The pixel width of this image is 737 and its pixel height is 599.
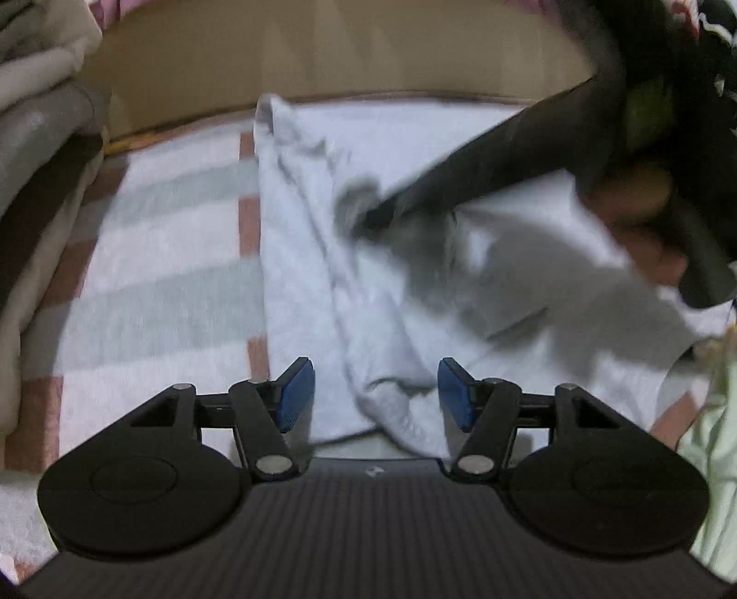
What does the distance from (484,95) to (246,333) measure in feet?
1.598

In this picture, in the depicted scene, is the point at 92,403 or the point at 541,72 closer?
the point at 92,403

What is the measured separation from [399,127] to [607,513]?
354mm

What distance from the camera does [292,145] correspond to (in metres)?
0.264

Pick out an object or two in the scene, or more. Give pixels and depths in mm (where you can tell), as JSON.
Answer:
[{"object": "white garment", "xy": [318, 277], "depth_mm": 198}, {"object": "pale green cloth", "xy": [711, 438]}, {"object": "beige board", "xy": [323, 59], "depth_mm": 370}, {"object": "striped blanket", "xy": [161, 286], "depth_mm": 198}]

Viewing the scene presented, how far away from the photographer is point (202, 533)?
40 millimetres

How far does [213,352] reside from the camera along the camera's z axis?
173mm

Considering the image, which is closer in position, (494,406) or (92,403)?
(494,406)

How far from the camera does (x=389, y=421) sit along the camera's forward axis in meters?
0.138

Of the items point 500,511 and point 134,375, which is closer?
point 500,511

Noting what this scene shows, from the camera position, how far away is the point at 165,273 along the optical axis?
0.676 feet

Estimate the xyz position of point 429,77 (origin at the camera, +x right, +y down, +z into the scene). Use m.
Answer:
(0.081, -0.300, 0.420)

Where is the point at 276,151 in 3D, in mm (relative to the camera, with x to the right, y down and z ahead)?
(-81, -115, 267)

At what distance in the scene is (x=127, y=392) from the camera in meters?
0.151

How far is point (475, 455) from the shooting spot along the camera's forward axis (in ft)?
0.210

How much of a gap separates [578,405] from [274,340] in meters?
0.146

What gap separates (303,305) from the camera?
18.8 centimetres

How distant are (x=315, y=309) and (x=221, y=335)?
0.057m
